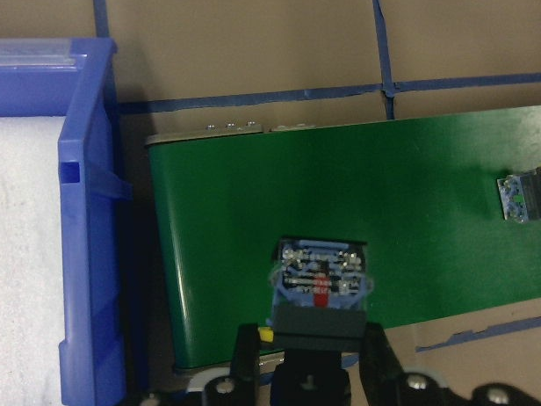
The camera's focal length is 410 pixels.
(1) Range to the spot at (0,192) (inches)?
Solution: Around 11.6 inches.
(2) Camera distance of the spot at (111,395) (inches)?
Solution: Around 9.4 inches.
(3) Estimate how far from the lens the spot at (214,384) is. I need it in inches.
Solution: Around 4.4 inches.
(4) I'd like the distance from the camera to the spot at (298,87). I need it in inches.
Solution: Around 14.3 inches.
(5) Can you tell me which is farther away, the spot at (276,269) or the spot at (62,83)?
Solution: The spot at (62,83).
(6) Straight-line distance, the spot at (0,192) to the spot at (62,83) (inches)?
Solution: Around 3.6 inches.
